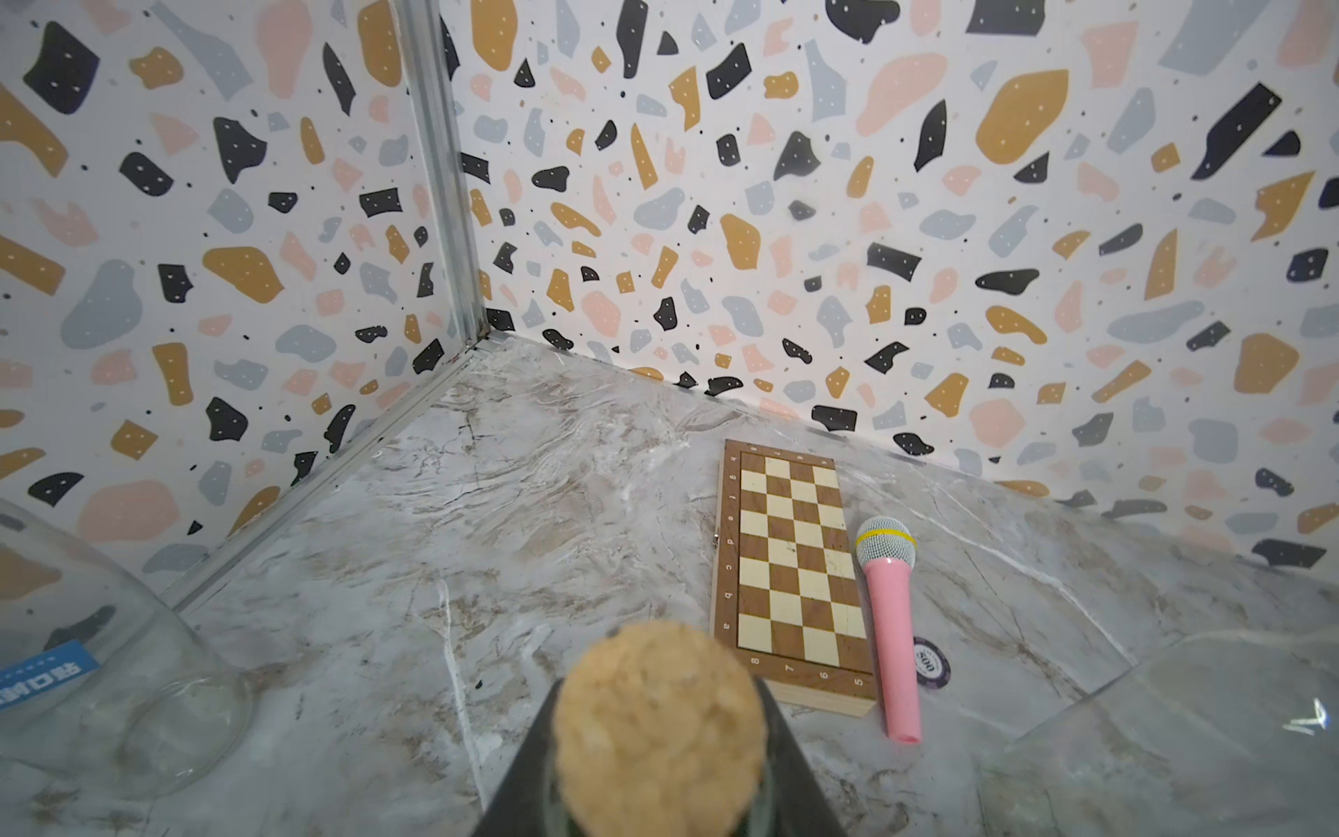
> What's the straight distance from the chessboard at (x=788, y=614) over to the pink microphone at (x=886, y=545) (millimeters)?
115 millimeters
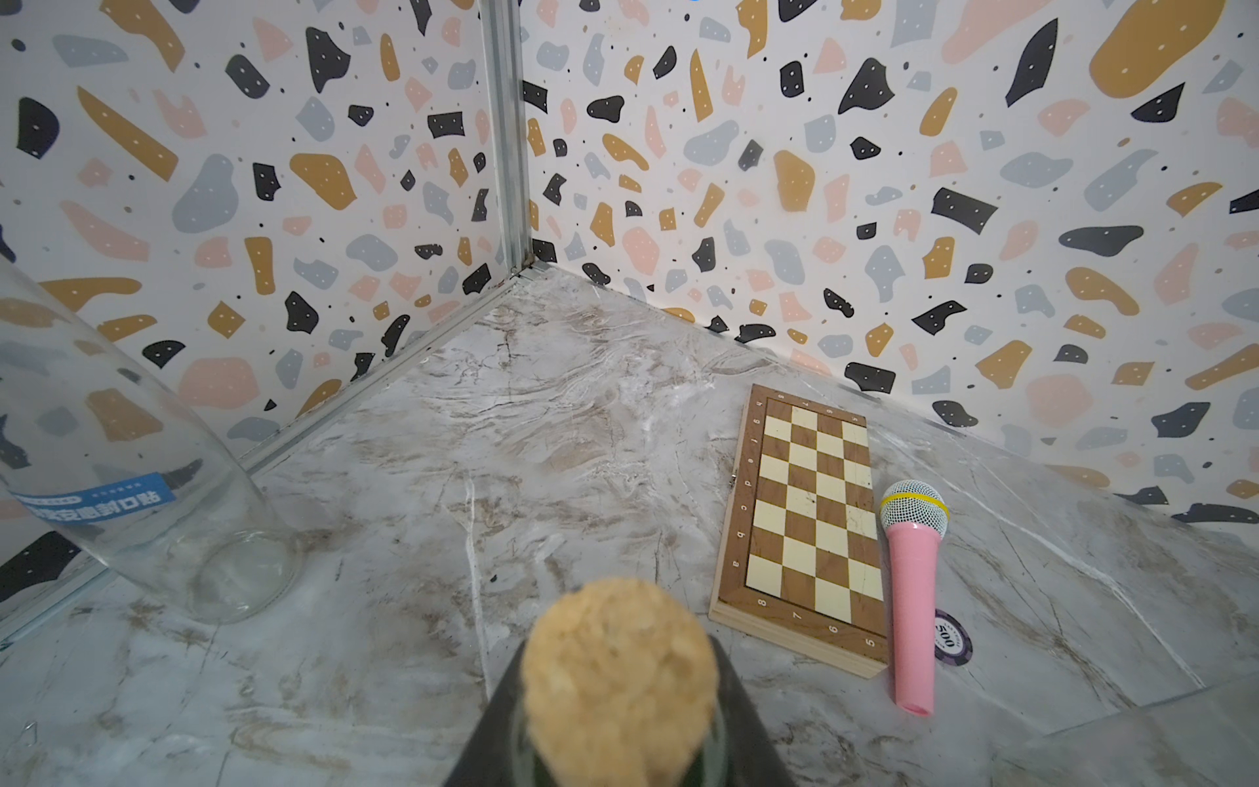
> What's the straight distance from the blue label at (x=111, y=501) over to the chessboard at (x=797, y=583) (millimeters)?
403 millimeters
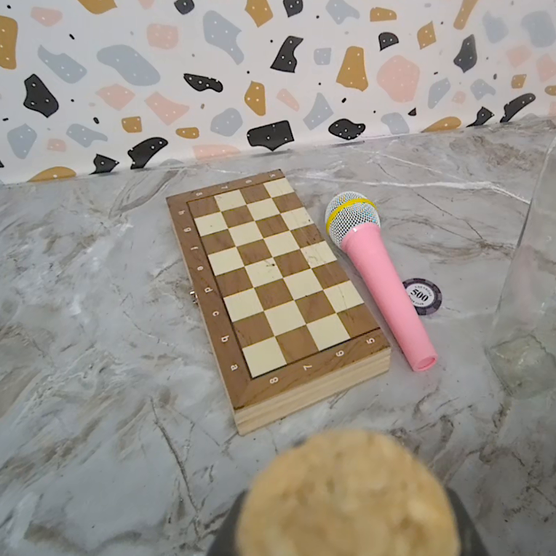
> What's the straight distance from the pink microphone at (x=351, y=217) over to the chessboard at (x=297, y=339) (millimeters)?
124 millimeters
